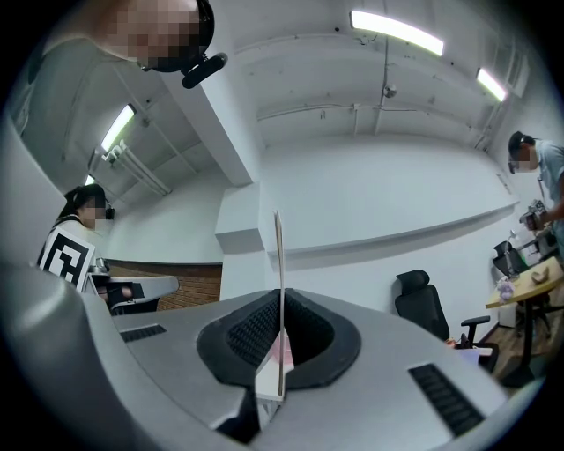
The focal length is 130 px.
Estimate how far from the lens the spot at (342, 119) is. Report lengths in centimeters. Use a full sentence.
The camera is separated from the spot at (342, 119) by 150.2 cm.
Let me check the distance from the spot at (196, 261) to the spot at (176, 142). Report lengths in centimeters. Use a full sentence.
Going straight from the spot at (196, 261) to the spot at (176, 142) covers 206.4 cm.
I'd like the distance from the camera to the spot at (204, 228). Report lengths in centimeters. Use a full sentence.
Measured from the camera, the spot at (204, 228) is 146.2 cm away.
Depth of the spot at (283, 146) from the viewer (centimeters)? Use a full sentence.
The spot at (283, 146) sits 183.8 cm from the camera.
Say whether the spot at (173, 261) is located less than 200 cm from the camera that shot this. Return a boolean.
True
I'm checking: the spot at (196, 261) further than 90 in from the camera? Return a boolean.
False
